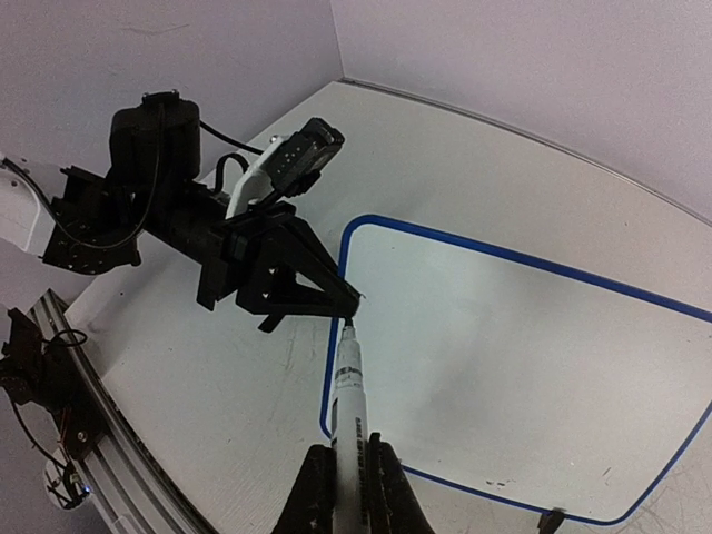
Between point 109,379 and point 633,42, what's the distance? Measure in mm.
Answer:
I get 850 mm.
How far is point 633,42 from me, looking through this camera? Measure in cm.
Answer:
36.4 cm from the camera.
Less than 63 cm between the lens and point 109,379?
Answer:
Yes
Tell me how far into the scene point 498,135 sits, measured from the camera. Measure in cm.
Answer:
Roughly 58.8 cm from the viewpoint.
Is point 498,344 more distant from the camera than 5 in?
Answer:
Yes
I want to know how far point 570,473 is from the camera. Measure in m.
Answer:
Depth: 0.237 m.
